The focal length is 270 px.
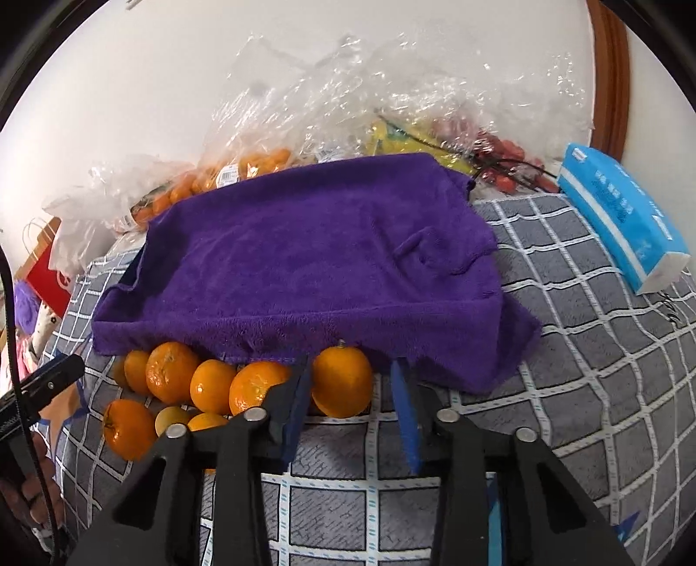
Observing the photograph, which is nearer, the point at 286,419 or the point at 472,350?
the point at 286,419

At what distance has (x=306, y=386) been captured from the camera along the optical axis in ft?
0.311

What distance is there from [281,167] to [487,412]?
347mm

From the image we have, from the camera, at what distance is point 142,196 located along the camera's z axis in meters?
0.287

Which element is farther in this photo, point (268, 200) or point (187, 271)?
point (268, 200)

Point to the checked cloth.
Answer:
(587,348)

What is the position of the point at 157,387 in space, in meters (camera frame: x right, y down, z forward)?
(-0.123, 0.057, 0.129)

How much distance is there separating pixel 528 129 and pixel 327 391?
387mm

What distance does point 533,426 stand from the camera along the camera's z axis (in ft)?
0.322

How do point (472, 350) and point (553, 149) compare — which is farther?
point (553, 149)

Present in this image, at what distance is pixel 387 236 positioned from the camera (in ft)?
0.702

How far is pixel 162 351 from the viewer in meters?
0.138

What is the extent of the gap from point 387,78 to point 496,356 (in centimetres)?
30.8

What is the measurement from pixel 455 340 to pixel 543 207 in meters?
0.191

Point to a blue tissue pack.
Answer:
(622, 222)

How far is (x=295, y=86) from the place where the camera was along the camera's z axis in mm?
281

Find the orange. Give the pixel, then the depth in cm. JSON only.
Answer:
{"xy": [342, 380], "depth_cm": 11.3}

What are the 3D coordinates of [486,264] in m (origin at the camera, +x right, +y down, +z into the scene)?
(0.075, -0.018, 0.137)

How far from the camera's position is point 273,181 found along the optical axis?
0.903ft

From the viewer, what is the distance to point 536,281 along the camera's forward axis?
0.530 feet
